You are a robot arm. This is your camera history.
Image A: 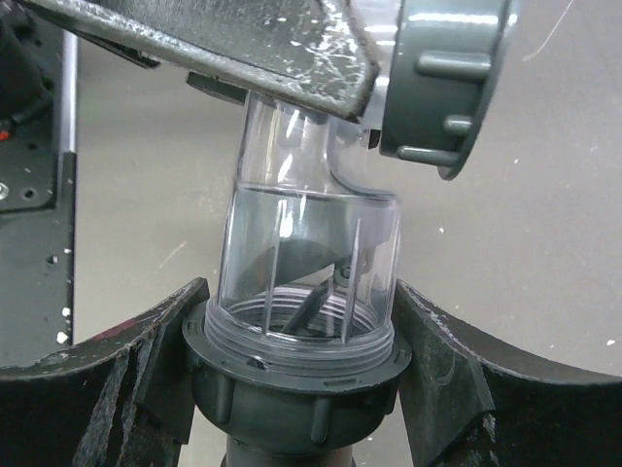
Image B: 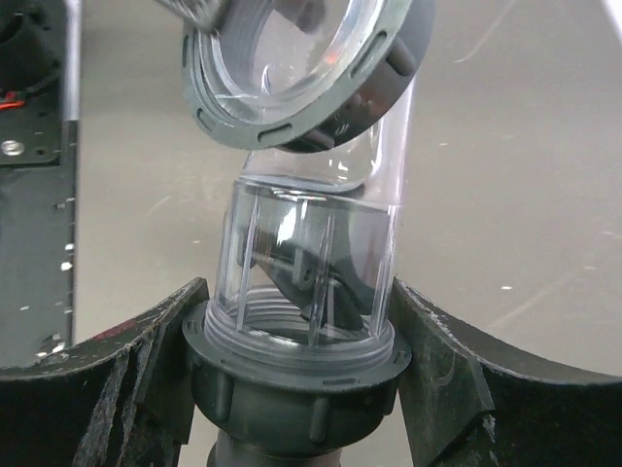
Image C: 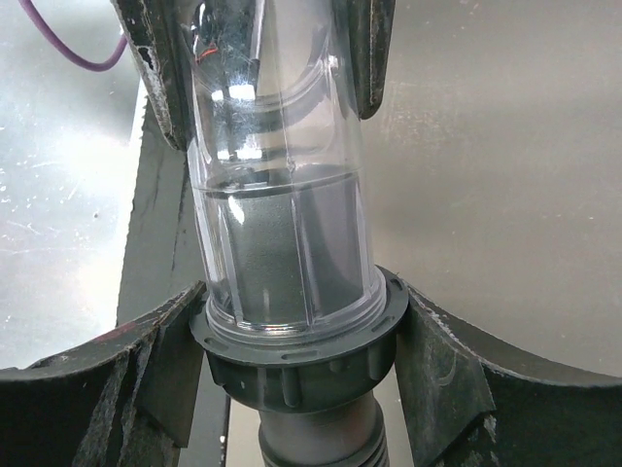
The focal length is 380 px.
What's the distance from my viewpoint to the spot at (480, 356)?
About 0.078 m
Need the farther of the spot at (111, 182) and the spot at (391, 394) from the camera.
The spot at (111, 182)
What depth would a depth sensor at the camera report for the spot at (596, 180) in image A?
About 0.353 m
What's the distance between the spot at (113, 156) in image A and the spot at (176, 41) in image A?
About 0.259 m
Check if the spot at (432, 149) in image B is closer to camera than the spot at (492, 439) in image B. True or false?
False
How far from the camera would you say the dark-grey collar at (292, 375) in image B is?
About 0.090 m
